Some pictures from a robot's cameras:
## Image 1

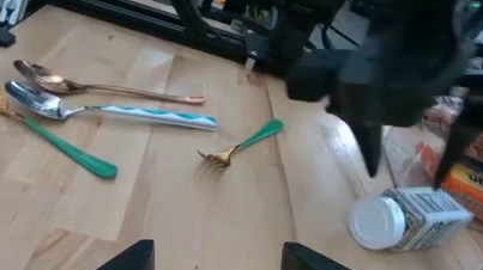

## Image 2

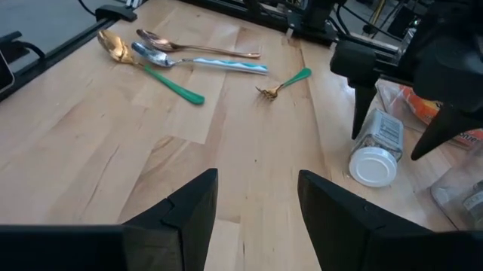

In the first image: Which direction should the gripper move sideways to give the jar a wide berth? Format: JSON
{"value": "left"}
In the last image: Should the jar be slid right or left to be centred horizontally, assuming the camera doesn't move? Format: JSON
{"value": "left"}
